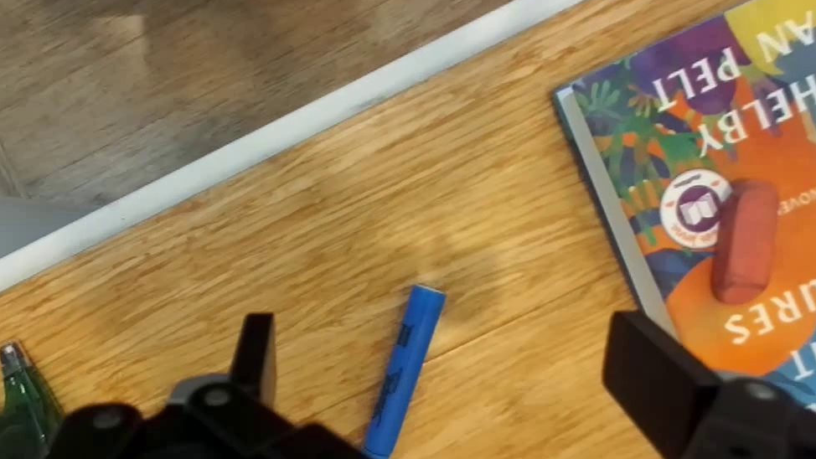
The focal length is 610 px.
Find a reddish block and give the pixel. It may not be in the frame, in which case answer "can't see it".
(746, 243)

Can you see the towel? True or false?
False.

